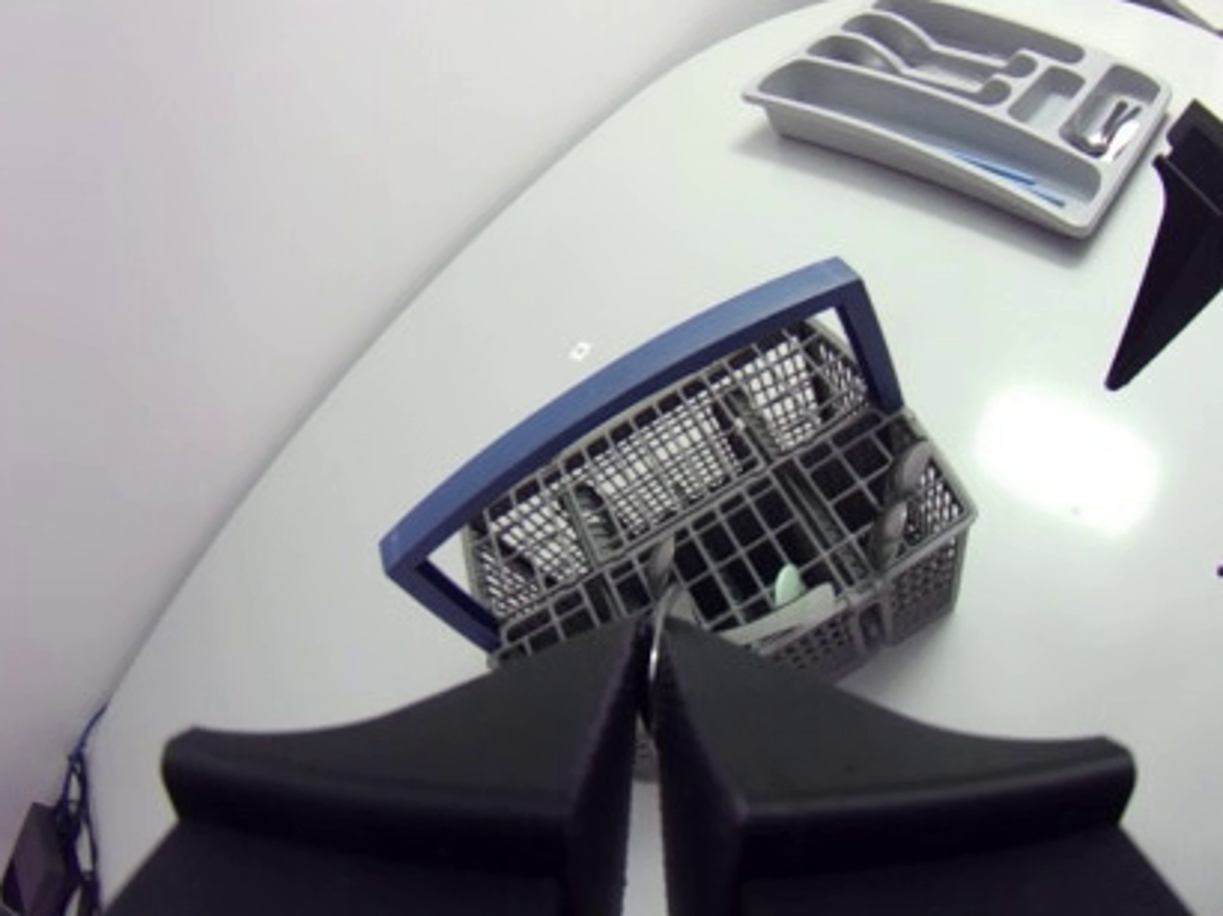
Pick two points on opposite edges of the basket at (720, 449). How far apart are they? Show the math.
Actual size ≈ 22.2 cm
Edges: (477, 641), (915, 423)
Apparent size = sqrt((915 - 477)^2 + (641 - 423)^2) = 489 px
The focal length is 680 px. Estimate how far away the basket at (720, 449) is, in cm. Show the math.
Depth = focal length * actual size / apparent size = 680 * 22.2 / 489 = 30.9 cm
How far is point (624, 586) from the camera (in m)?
0.30
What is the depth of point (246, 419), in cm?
63.9
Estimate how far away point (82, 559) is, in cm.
54.0
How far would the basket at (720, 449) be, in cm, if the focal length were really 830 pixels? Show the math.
Depth = focal length * actual size / apparent size = 830 * 22.2 / 489 = 37.7 cm
